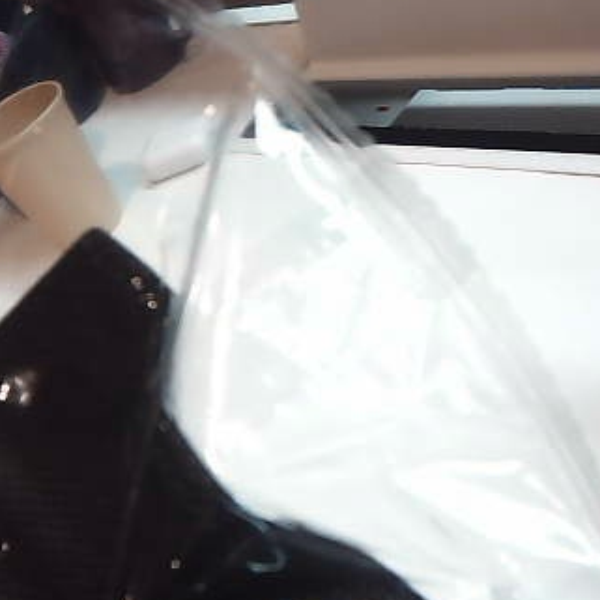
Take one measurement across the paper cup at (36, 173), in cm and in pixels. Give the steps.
Actual size ≈ 6.2 cm
Endpoints: (3, 191), (88, 148)
Apparent size = sqrt((88 - 3)^2 + (191 - 148)^2) = 95 px
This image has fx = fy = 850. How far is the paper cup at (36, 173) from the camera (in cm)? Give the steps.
Distance = focal length * actual size / apparent size = 850 * 6.2 / 95 = 55.5 cm
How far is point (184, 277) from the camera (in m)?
0.510
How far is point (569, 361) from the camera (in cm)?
34.3
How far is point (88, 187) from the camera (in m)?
0.565
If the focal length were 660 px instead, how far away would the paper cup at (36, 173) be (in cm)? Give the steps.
Distance = focal length * actual size / apparent size = 660 * 6.2 / 95 = 43.1 cm
